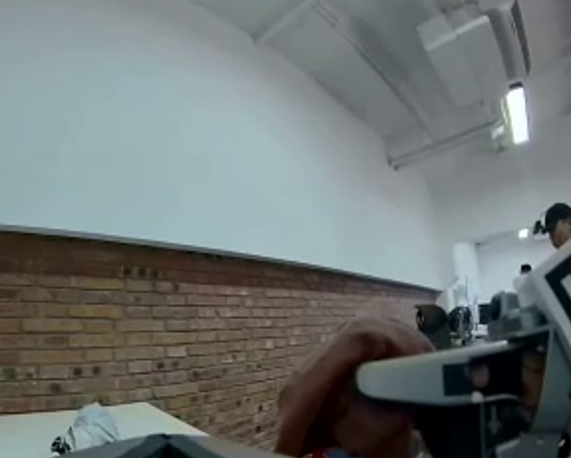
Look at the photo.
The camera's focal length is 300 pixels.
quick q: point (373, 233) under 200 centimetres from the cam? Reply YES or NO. NO
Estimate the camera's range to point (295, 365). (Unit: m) 1.867
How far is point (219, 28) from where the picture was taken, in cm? 200.2
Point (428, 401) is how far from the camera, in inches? 7.1
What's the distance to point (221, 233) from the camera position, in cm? 144.0
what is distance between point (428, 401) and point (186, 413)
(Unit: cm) 133.5
